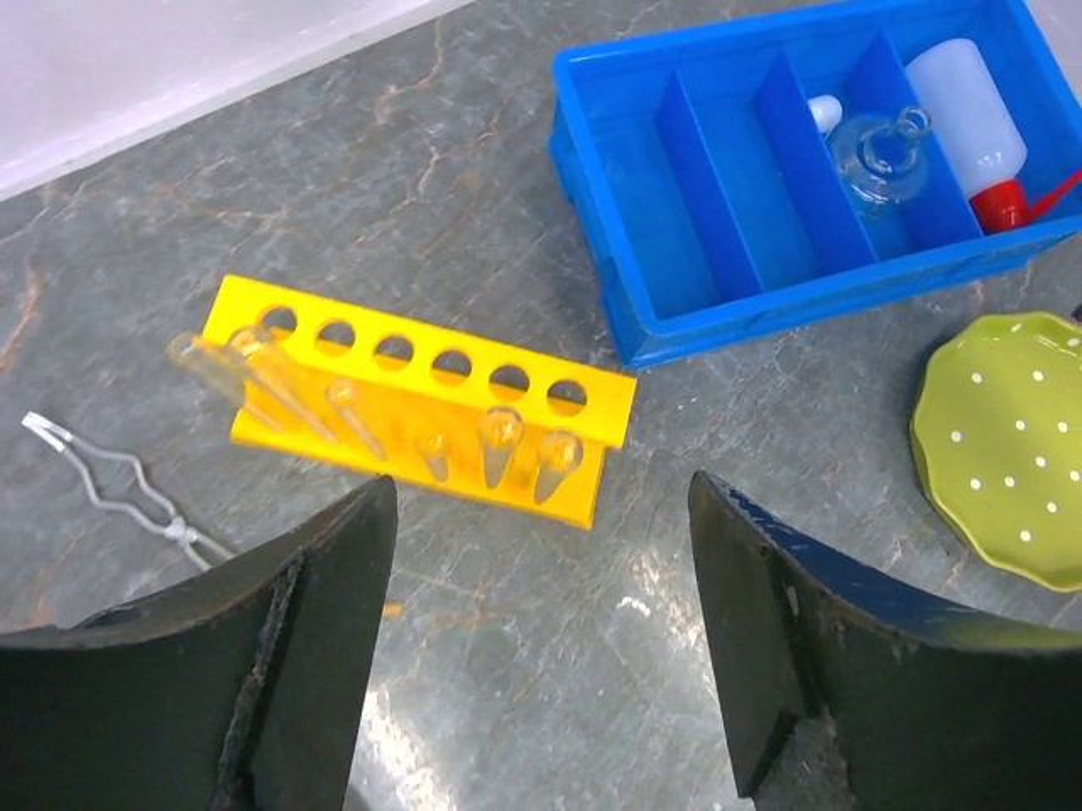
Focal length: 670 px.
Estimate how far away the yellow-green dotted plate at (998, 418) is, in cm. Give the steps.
True size: about 17.6 cm
Edge pixels: (996, 316), (996, 565)
Size in the image = 565 - 316 = 249 px
Distance = focal length * true size / size in the image = 670 * 17.6 / 249 = 47.4 cm
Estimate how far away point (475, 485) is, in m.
0.415
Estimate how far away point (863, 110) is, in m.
0.510
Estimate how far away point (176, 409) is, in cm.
42.2
